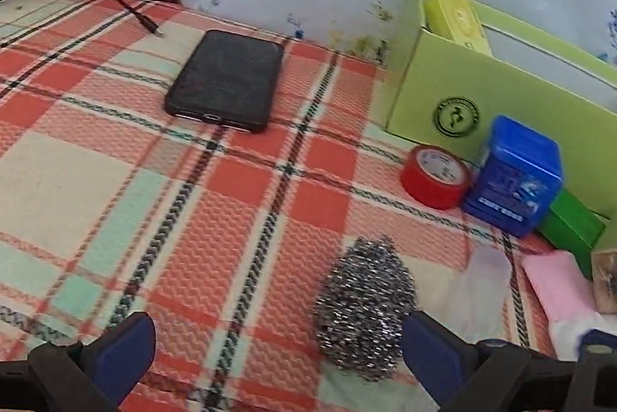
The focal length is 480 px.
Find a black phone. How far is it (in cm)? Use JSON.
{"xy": [226, 80], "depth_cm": 35.6}
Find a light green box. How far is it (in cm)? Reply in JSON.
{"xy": [538, 125], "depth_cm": 32.0}
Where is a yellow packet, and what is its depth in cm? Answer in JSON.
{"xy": [457, 21], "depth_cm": 38.4}
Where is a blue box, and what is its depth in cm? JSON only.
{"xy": [515, 177], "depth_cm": 28.2}
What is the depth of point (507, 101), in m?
0.317
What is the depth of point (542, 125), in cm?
31.9
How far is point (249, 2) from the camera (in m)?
0.477
